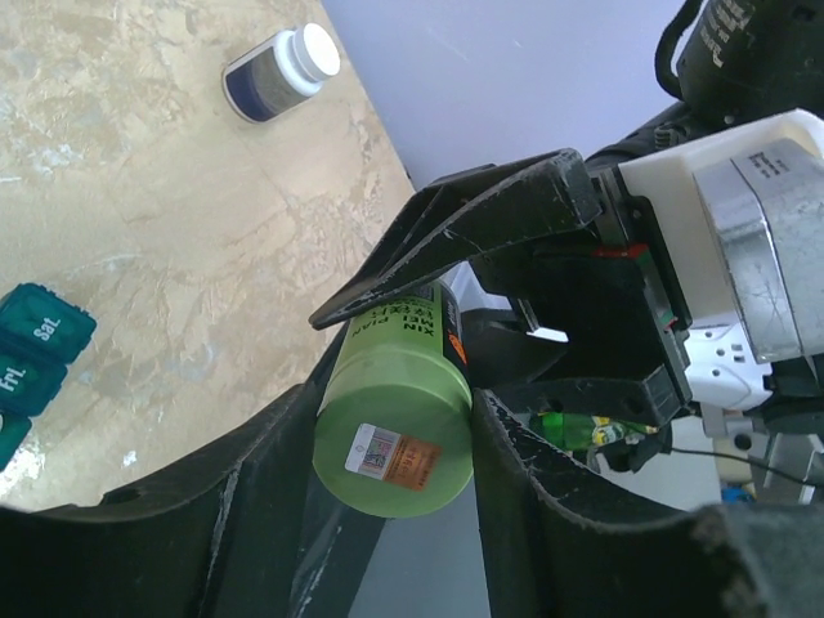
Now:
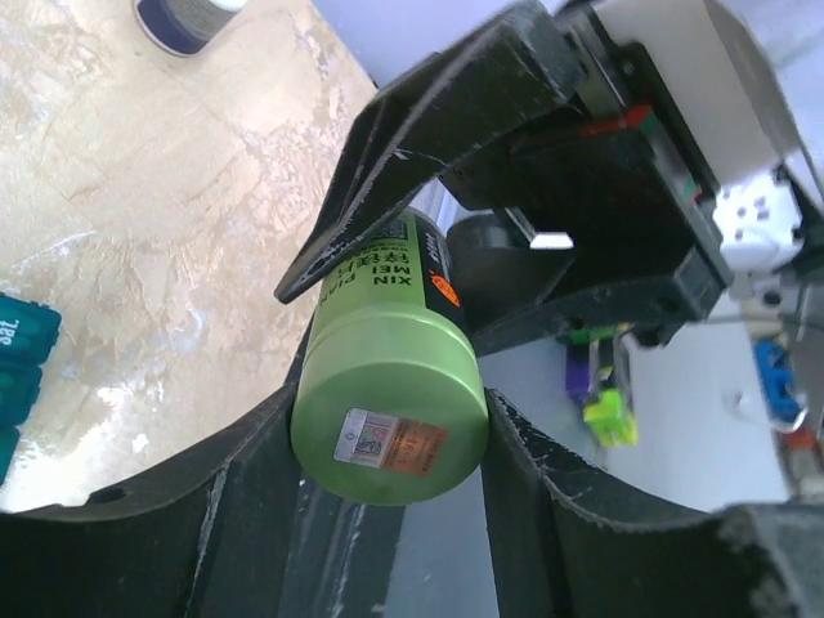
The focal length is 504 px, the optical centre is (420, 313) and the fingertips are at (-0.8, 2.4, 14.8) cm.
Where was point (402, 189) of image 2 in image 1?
[441, 261]
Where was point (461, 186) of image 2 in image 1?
[485, 271]
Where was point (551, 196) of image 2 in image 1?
[558, 296]
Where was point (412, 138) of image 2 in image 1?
[460, 224]
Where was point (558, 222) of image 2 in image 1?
[559, 319]
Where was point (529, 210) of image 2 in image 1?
[537, 303]
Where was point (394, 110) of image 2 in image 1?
[447, 197]
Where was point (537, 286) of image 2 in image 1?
[531, 367]
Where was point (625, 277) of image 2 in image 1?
[604, 375]
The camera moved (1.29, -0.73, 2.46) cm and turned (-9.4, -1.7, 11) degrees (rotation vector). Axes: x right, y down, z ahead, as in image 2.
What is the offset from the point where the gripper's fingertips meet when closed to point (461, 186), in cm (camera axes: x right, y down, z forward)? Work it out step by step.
Same point in image 1: (485, 271)
Lens distortion: small
Corrected for the turn = (485, 271) rotated by (9.4, 1.7, -11) degrees = (485, 172)
Disparity in x = 485 - 461 = 24 px
Pixels from centre = 485 - 420 = 65 px
Depth = (focal length * move right - pixels from centre * move ahead) / disparity = (504 * 1.29 - 65 * 2.46) / 24 = (650.16 - 159.9) / 24 = 490.26 / 24 = 20.4 cm
Right of the camera = (x - centre x) * depth / focal length = (461 - 420) * 20.4 / 504 = 1.7 cm
Down from the camera = (y - centre y) * depth / focal length = (186 - 313) * 20.4 / 504 = -5.1 cm
Offset = (right, down, depth) - fingertips = (1.7, -5.1, 20.4) - (-0.8, 2.4, 14.8) = (2.5, -7.5, 5.6) cm
Between the fingers? no
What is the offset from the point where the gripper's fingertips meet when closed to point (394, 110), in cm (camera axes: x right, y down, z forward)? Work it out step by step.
Same point in image 1: (447, 197)
Lens distortion: small
Corrected for the turn = (447, 197) rotated by (9.4, 1.7, -11) degrees = (432, 101)
Disparity in x = 432 - 394 = 38 px
Pixels from centre = 432 - 420 = 12 px
Depth = (focal length * move right - pixels from centre * move ahead) / disparity = (504 * 1.29 - 12 * 2.46) / 38 = (650.16 - 29.52) / 38 = 620.64 / 38 = 16.3 cm
Right of the camera = (x - centre x) * depth / focal length = (394 - 420) * 16.3 / 504 = -0.8 cm
Down from the camera = (y - centre y) * depth / focal length = (110 - 313) * 16.3 / 504 = -6.6 cm
Offset = (right, down, depth) - fingertips = (-0.8, -6.6, 16.3) - (-0.8, 2.4, 14.8) = (0.0, -9.0, 1.5) cm
Between the fingers? no
